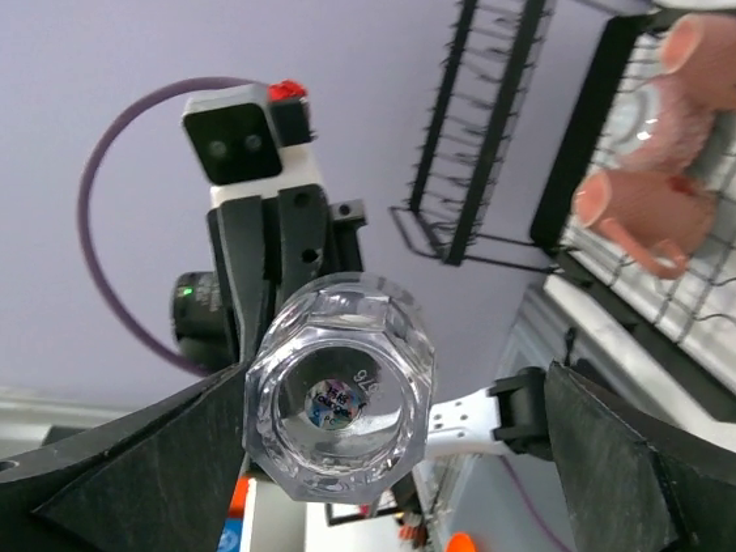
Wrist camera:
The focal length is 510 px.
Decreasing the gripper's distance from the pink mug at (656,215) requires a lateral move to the right.
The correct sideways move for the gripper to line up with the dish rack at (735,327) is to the right.
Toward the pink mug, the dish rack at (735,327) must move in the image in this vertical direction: up.
